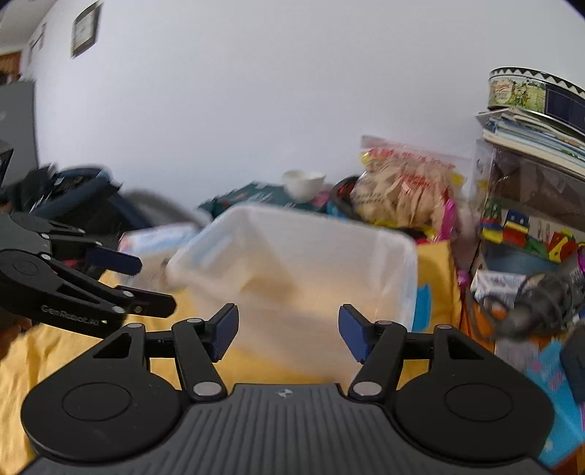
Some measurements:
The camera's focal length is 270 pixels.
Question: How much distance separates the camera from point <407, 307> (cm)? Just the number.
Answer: 24.0

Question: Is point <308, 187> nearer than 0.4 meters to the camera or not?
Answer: Nope.

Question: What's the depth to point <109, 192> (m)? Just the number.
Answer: 0.662

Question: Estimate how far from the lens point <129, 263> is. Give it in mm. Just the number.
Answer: 208

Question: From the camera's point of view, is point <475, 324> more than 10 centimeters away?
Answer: Yep.

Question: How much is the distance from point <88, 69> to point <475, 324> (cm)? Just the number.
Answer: 156.5

